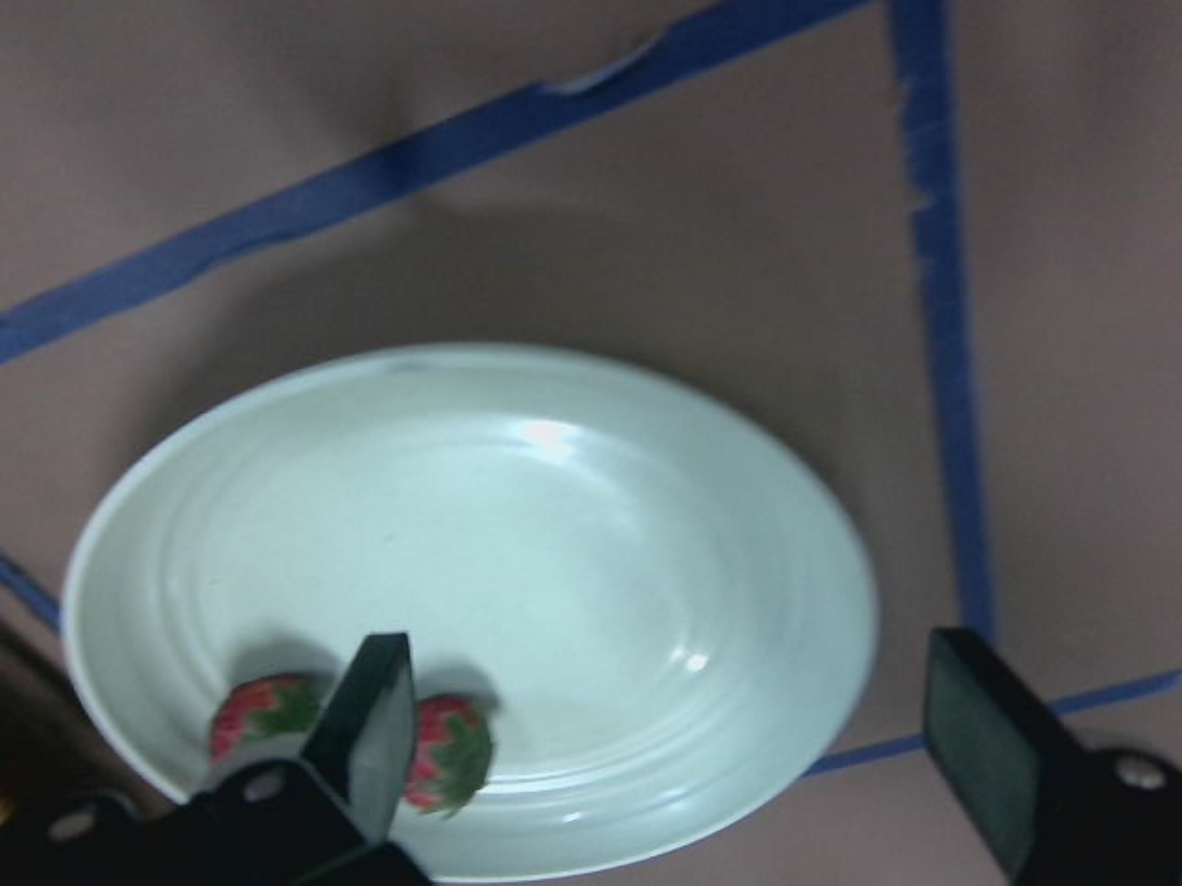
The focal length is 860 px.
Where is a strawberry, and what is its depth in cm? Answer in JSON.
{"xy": [453, 742], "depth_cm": 23.6}
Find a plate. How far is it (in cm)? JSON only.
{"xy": [604, 558], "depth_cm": 21.9}
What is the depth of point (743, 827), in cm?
32.0
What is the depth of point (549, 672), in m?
0.246
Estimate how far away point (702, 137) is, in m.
0.159
